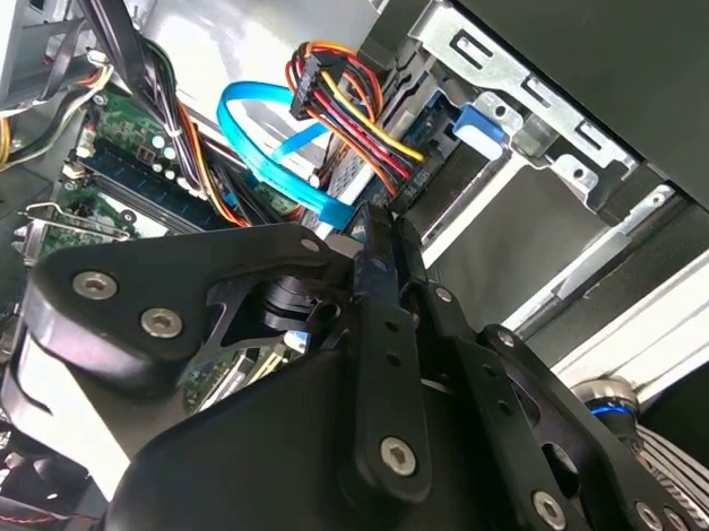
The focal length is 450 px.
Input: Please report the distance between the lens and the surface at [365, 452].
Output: 0.064m
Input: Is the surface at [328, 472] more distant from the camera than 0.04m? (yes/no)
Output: yes
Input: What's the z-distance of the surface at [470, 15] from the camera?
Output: 0.117m
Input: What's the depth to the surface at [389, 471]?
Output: 0.063m
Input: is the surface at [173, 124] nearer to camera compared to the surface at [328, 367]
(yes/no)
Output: no
